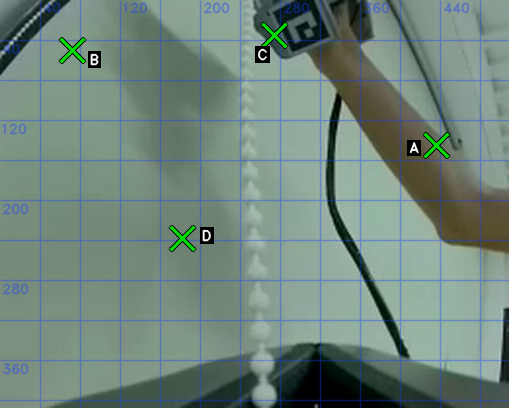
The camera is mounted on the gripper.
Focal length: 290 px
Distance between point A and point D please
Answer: About 28.9 cm.
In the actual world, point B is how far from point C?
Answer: The distance is about 19.1 cm.
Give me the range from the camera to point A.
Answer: 27.7 cm or so.
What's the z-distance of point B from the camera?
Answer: Close to 24.3 cm.
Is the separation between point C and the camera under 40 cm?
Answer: yes
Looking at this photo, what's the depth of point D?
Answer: About 30.7 cm from the camera.
